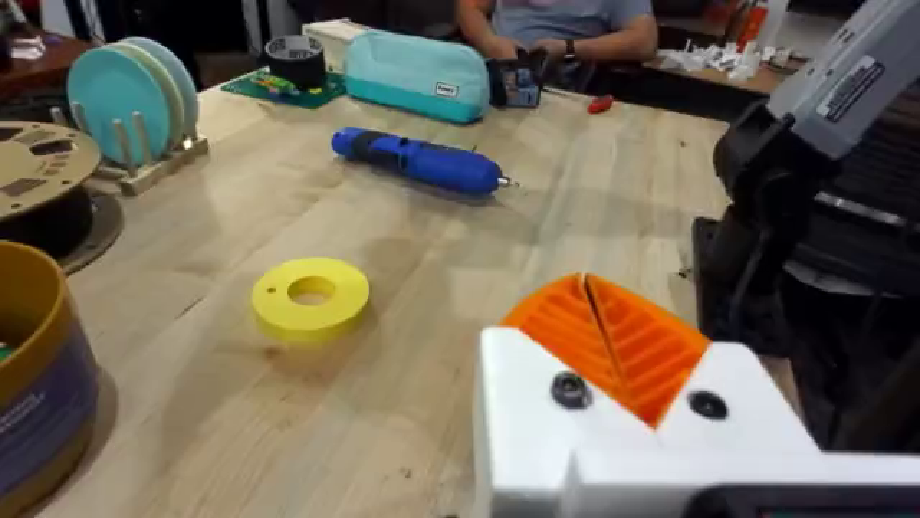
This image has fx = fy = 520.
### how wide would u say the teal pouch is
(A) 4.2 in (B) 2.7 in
A

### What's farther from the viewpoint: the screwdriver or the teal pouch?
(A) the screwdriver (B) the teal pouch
B

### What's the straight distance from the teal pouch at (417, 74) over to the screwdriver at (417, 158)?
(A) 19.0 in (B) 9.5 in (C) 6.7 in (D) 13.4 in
B

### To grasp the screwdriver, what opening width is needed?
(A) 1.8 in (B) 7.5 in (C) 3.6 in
A

